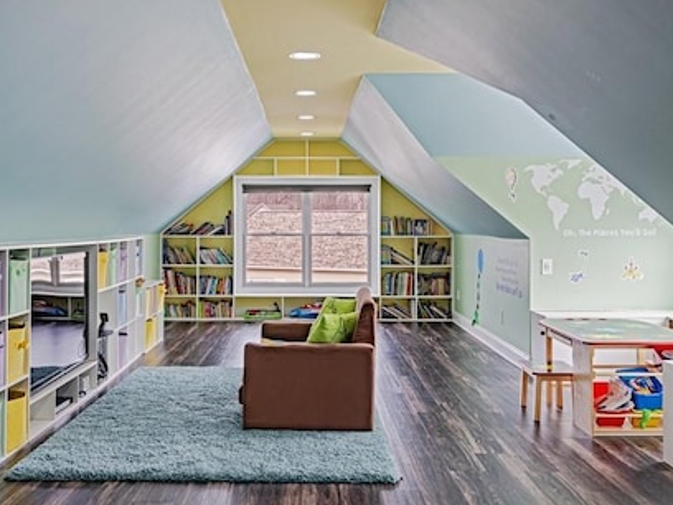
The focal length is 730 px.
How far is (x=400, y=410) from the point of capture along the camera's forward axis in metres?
5.19

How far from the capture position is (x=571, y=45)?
9.13 ft

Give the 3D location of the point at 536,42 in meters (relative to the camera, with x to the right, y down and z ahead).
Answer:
(0.81, -0.85, 2.97)

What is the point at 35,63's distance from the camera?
2841 mm

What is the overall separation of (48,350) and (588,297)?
4.50m

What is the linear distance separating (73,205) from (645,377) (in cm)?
397

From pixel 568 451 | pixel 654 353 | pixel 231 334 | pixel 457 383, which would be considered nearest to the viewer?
pixel 568 451

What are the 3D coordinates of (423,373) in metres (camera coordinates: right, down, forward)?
(0.77, 1.08, 6.51)

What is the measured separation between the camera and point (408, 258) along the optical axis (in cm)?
1035

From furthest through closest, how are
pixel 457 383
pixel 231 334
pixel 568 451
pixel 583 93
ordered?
pixel 231 334
pixel 457 383
pixel 568 451
pixel 583 93

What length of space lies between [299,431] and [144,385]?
1.84 metres

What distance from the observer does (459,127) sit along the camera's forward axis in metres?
6.41

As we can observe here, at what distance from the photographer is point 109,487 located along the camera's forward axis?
359 cm

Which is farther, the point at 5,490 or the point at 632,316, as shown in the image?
the point at 632,316

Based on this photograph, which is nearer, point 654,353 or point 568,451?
point 568,451

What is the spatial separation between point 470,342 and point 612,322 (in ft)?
10.1

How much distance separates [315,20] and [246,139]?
422 centimetres

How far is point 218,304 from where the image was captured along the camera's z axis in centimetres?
1025

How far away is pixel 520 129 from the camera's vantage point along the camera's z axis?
21.4 feet

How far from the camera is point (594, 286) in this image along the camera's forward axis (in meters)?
6.50

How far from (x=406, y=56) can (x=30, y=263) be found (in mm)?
2794

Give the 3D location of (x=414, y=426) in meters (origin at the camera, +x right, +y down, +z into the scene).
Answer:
(0.51, 1.14, 4.77)

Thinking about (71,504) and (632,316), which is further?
(632,316)
